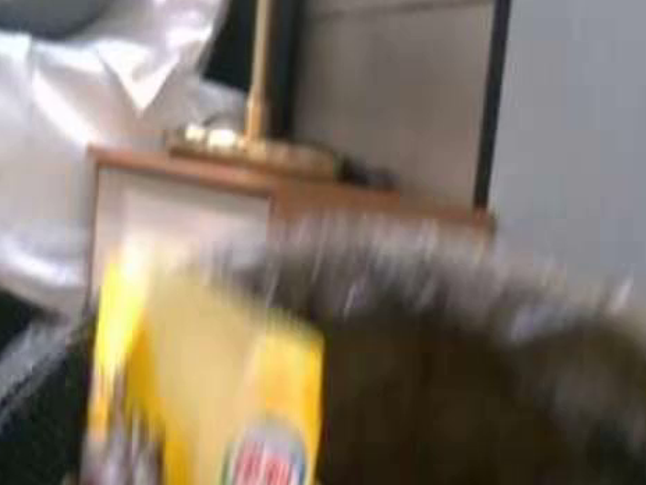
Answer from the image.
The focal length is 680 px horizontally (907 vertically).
Query: Need depth of point [52, 262] from the camera. [cm]
Result: 76.0
Query: what is distance between point [389, 147] and point [597, 218]
[cm]
Result: 26.7
Query: How far into the scene is point [634, 66], counting from the camera in cm?
Result: 52.0
